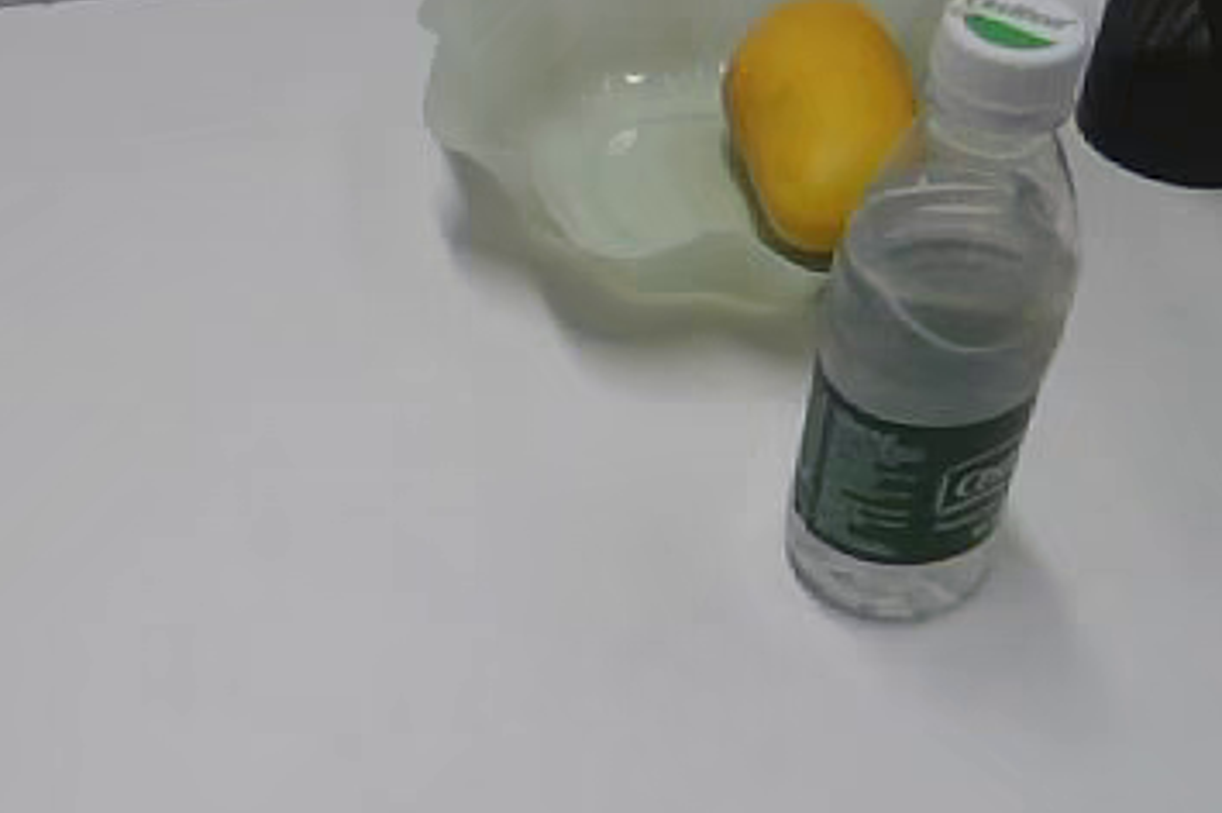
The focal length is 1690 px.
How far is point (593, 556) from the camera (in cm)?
47.7
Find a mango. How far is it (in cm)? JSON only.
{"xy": [814, 87], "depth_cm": 55.8}
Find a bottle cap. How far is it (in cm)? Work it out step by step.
Pixel: (1006, 60)
Opposite edges: (938, 36), (1080, 77)
Span in the image = √((1080 − 938)² + (77 − 36)²) = 148 px
Actual span ≈ 3.1 cm
Depth = focal length × actual span / span in the image = 1690 × 3.1 / 148 = 35.4 cm
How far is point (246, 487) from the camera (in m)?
0.49
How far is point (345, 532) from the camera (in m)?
0.48
